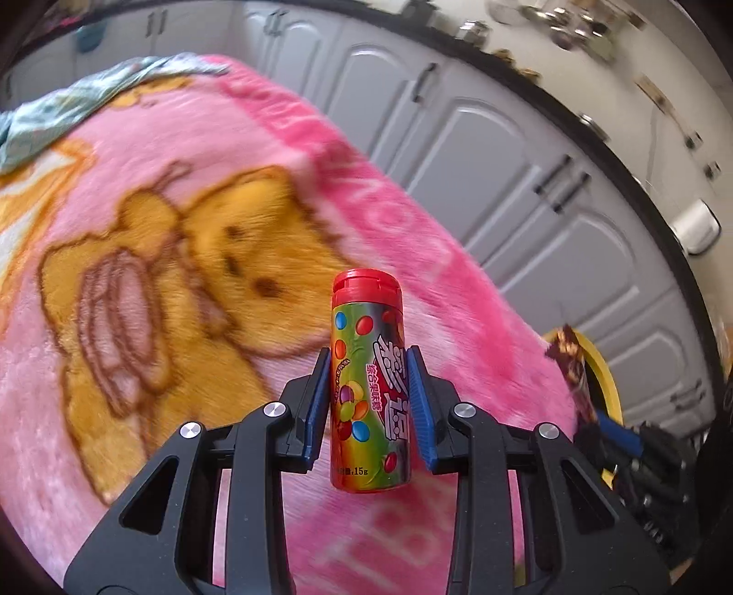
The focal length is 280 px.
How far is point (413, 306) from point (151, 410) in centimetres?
16.3

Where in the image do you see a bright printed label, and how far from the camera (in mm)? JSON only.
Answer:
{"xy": [368, 385], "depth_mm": 99}

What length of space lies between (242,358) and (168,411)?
47mm

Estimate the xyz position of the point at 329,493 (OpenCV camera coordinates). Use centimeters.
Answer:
(-1.7, 9.2, 10.4)

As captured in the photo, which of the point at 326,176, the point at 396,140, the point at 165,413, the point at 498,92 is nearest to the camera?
the point at 165,413

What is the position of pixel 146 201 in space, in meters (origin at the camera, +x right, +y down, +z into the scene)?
(-0.152, -0.062, 0.143)

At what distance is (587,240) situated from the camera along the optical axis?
511 mm

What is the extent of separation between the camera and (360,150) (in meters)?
0.832

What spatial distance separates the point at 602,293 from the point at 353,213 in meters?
0.690

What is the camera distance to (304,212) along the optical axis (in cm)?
18.9

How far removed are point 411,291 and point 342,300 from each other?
8.2cm

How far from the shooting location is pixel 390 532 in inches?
3.95

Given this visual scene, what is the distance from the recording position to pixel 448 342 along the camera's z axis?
178mm

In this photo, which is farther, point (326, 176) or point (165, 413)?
point (326, 176)

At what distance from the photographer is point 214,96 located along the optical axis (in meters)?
0.245

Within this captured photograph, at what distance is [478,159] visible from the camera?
611mm

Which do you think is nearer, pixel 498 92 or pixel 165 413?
pixel 165 413

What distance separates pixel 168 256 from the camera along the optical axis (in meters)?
0.133
